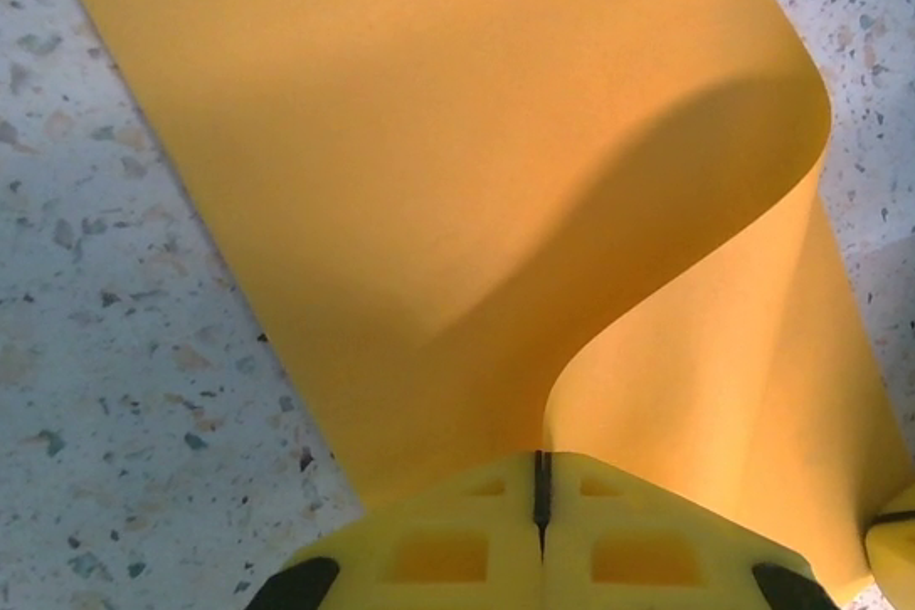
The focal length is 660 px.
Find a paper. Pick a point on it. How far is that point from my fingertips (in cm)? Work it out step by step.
Where the fingertips would meet: at (543, 489), depth ≈ 9.3 cm
Paper: at (485, 103), depth ≈ 10.2 cm
Forward = object depth − fingertip depth = 10.2 − 9.3 = 0.9 cm
Right of the fingertips ≈ -0.9 cm
Down from the fingertips ≈ -5.7 cm
Straight-line distance = √(forward² + right² + down²) = √(0.9² + (-0.9)² + (-5.7)²) = 5.8 cm
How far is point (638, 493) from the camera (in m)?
0.076
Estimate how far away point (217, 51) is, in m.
0.089
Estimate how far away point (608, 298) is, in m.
0.112
